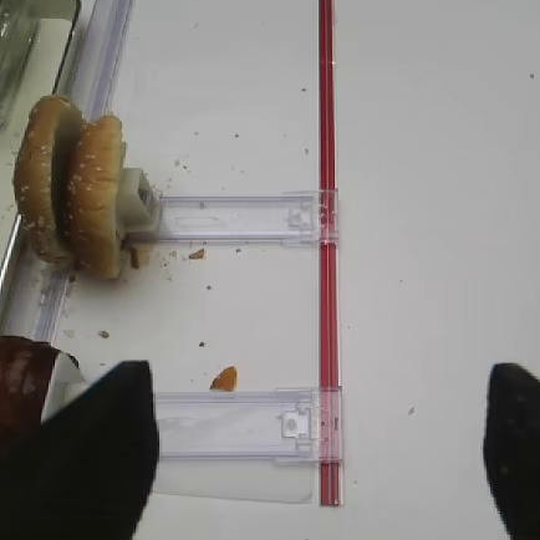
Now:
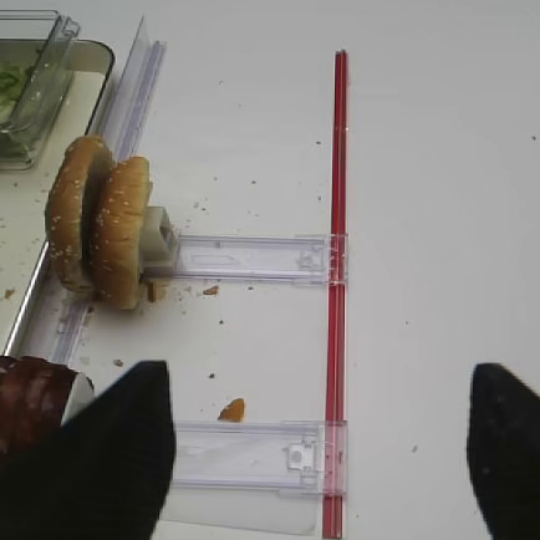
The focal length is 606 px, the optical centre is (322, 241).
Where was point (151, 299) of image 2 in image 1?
[134, 265]
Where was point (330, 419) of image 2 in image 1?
[324, 385]
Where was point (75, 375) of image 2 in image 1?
[57, 353]
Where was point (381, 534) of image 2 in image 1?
[379, 498]
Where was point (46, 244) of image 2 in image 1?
[19, 214]
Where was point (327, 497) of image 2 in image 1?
[324, 464]
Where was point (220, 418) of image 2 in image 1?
[212, 388]
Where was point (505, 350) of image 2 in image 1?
[503, 306]
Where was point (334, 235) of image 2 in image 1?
[323, 191]
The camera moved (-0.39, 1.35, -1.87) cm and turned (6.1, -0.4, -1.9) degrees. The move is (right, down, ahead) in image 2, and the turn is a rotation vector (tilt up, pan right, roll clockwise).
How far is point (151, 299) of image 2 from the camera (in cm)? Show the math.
Match in image 1: (134, 265)
Lens distortion: small
Without the rotation = (134, 265) rotated by (-6.1, 0.4, 1.9) degrees = (135, 324)
Parallax in y = 324 − 299 = 25 px
Pixels from centre = 324 − 241 = 83 px
Depth = (focal length × move down − pixels from centre × move ahead) / parallax = (606 × 1.35 − 83 × (-1.87)) / 25 = (818.1 − (-155.21)) / 25 = 973.31 / 25 = 38.9 cm
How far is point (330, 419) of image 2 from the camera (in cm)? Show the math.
Match in image 1: (324, 385)
Lens distortion: small
Without the rotation = (324, 385) rotated by (-6.1, 0.4, 1.9) degrees = (322, 455)
Parallax in y = 455 − 419 = 36 px
Pixels from centre = 455 − 241 = 214 px
Depth = (focal length × move down − pixels from centre × move ahead) / parallax = (606 × 1.35 − 214 × (-1.87)) / 36 = (818.1 − (-400.18)) / 36 = 1218.28 / 36 = 33.8 cm
